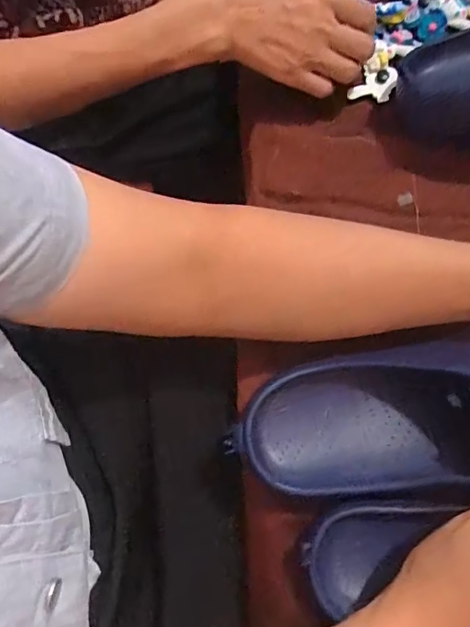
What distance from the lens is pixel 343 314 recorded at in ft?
1.059

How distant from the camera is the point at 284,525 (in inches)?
14.29

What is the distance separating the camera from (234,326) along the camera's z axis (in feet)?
1.078

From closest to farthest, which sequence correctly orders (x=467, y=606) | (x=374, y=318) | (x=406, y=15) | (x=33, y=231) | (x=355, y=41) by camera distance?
1. (x=33, y=231)
2. (x=467, y=606)
3. (x=374, y=318)
4. (x=355, y=41)
5. (x=406, y=15)

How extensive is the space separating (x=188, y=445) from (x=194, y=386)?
1.95 inches

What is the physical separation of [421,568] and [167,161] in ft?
1.415

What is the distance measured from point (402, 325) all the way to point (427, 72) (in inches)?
8.74

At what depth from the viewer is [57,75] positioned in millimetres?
347

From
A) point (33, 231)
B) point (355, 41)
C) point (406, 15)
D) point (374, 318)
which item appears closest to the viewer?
point (33, 231)

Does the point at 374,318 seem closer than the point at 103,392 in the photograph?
Yes

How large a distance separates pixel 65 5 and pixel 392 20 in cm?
28.7

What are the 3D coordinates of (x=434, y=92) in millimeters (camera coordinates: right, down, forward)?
(163, -181, 408)

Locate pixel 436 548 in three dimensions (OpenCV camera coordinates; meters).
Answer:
(0.119, 0.138, 0.293)

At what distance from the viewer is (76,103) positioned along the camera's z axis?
37.9cm

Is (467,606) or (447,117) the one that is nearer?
(467,606)

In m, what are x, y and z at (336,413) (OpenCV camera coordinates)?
(0.074, 0.072, 0.361)

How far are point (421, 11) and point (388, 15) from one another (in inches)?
1.48

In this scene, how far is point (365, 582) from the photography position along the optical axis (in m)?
0.340

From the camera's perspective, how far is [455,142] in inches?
16.04

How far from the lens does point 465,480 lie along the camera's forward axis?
299mm

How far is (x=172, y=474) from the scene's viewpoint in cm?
40.7

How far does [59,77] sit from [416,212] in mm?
293

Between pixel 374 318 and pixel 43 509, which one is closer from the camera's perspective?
pixel 43 509
